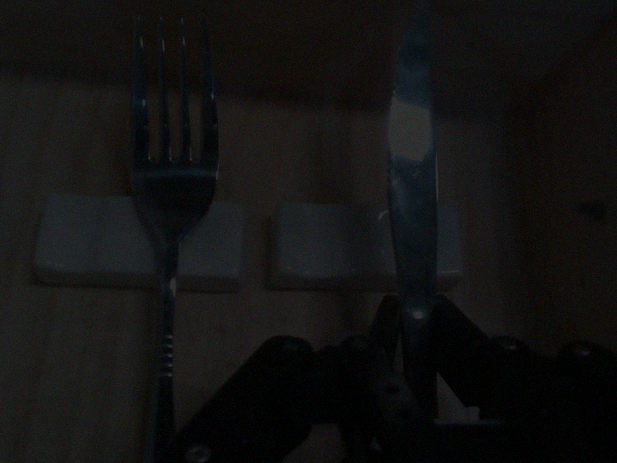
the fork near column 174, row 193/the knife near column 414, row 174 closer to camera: knife
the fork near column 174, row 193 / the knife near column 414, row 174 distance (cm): 9.0
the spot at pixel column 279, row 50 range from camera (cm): 24.3
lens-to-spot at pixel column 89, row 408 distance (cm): 20.9
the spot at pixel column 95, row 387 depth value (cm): 21.2
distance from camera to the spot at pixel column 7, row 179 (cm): 23.6
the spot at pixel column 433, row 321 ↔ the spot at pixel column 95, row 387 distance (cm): 12.4
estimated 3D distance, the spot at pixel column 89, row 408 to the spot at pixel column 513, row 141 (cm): 21.2
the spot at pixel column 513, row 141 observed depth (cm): 27.3
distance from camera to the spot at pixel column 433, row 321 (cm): 17.4
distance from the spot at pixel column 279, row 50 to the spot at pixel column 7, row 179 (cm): 12.2
